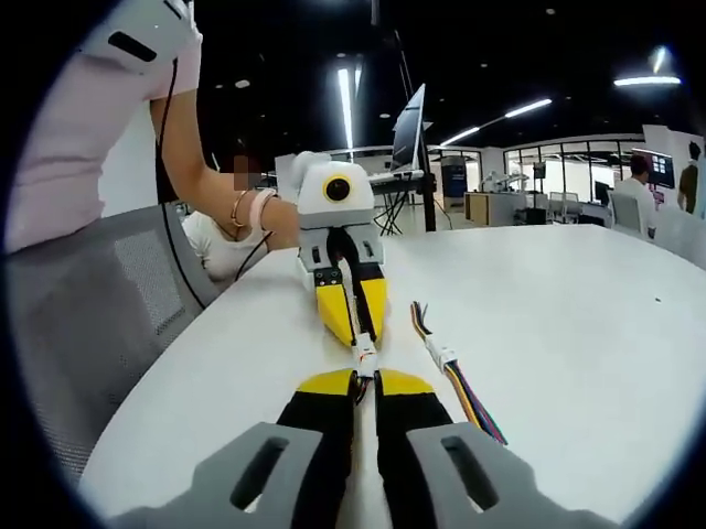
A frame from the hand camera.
<question>The spot at pixel [226, 438] or the spot at pixel [466, 451], which one's closer?</question>
<answer>the spot at pixel [466, 451]</answer>
<question>What's the camera's distance to the spot at pixel [169, 234] in mm?</question>
<answer>245 millimeters</answer>
<question>What's the range from the camera to the spot at pixel [255, 213] in mm?</question>
<answer>303 millimeters</answer>
